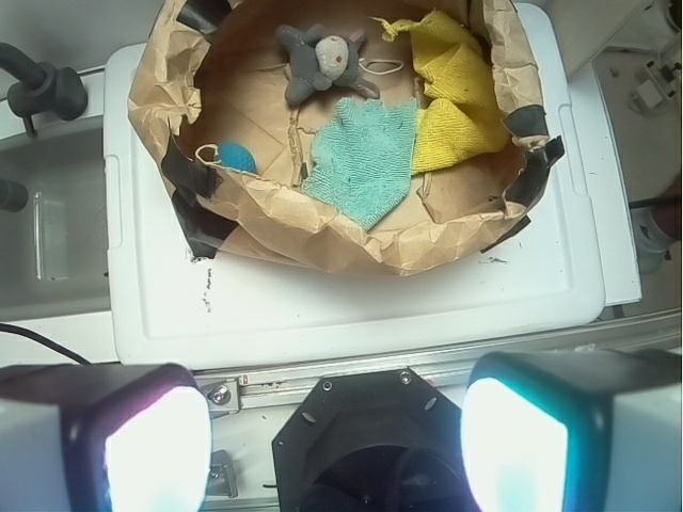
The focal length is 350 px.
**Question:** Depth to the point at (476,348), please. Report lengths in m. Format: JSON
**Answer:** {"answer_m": 0.308}

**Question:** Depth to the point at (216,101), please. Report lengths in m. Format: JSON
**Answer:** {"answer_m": 0.313}

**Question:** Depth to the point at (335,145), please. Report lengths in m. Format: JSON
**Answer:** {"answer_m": 0.307}

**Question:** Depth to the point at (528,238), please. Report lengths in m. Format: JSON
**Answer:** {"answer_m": 0.310}

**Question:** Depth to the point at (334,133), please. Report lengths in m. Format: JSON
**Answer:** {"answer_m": 0.308}

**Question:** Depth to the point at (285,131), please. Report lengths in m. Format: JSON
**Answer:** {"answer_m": 0.313}

